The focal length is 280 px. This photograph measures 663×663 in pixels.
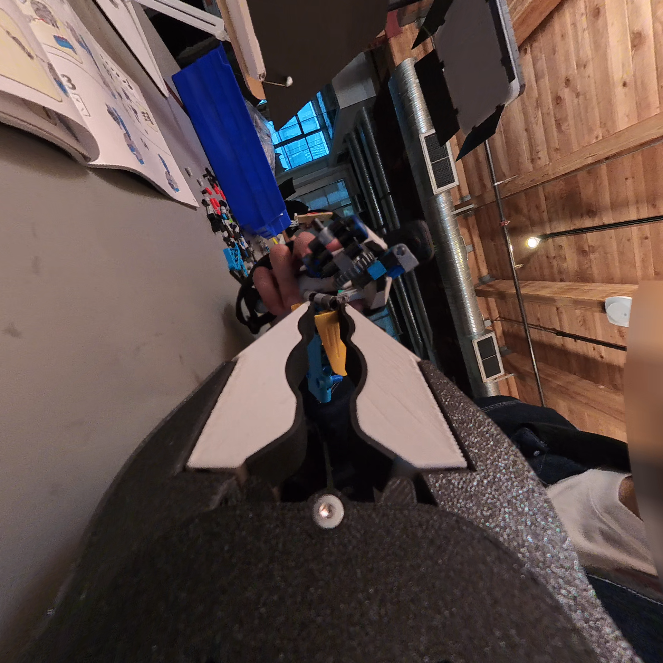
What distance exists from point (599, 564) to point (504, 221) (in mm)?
3327

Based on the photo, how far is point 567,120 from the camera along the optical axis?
2.505 metres

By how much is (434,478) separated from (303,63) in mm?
606

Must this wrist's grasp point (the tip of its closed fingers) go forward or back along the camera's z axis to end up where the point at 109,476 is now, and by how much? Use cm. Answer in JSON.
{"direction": "back", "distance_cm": 5.0}

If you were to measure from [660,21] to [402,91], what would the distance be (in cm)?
217.0

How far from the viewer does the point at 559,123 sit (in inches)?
101.46

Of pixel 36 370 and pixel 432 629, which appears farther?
pixel 36 370

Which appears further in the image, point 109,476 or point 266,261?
point 266,261

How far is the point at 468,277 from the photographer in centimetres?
381.5

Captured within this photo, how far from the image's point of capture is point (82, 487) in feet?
0.303

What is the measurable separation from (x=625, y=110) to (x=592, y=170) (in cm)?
45.3

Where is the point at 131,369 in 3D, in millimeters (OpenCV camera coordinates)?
(-96, 18, 133)

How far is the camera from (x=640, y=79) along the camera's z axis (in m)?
1.975

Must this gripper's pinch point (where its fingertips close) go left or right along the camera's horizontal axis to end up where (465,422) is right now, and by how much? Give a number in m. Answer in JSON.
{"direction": "right", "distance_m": 0.035}

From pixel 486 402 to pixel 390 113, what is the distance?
5.650 m

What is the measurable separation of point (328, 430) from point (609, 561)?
12.30 inches

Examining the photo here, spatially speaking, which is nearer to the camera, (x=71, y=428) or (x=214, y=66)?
(x=71, y=428)

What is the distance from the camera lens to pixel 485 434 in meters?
0.071

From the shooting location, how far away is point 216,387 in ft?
0.274

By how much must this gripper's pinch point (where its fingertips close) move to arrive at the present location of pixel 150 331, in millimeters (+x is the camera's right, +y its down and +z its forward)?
(-103, 14, 6)

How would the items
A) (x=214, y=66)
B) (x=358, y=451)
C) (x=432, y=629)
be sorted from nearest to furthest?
1. (x=432, y=629)
2. (x=358, y=451)
3. (x=214, y=66)

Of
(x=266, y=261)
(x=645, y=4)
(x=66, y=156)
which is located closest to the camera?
(x=66, y=156)

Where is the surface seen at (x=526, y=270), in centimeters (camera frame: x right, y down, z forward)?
(254.4, -79.4, 362.3)

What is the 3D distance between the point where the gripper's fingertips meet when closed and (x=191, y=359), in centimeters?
10.8

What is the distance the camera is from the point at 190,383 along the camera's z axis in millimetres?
177

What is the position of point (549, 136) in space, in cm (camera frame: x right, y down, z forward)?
(212.5, -190.6, 271.4)

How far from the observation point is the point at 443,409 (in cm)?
7.7
